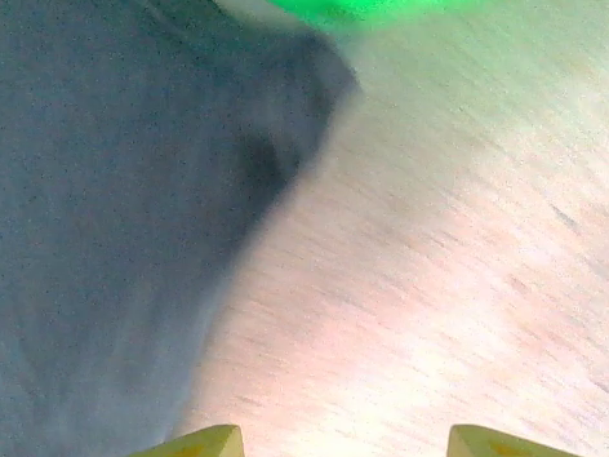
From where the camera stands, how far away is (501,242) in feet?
0.700

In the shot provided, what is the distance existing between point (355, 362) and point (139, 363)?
0.148 metres

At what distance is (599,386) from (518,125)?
112 mm

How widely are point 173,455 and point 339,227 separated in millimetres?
183

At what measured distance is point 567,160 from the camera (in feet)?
0.657

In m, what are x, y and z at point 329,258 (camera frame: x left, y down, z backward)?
(-0.013, 0.016, -0.258)

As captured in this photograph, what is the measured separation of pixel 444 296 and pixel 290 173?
10.3cm

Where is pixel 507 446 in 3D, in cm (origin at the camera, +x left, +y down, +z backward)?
(-3.3, 3.5, -7.7)

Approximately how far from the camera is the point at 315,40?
10.29 inches

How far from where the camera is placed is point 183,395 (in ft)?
1.019

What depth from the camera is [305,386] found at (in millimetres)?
265

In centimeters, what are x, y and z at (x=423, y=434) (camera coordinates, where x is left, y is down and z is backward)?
(-5.7, 9.8, -23.0)

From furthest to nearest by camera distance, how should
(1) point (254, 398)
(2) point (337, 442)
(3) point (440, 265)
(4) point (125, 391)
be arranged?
(4) point (125, 391)
(1) point (254, 398)
(2) point (337, 442)
(3) point (440, 265)

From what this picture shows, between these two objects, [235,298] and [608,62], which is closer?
[608,62]

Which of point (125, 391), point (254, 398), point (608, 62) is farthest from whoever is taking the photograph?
point (125, 391)

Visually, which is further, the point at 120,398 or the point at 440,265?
the point at 120,398

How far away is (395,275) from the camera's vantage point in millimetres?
239

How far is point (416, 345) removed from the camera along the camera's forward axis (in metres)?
0.233

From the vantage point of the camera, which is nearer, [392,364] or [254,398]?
[392,364]

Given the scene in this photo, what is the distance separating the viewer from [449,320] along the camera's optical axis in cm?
22.5

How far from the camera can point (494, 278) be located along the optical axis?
214 mm

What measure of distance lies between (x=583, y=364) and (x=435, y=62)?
0.145 metres

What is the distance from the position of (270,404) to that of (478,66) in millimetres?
201
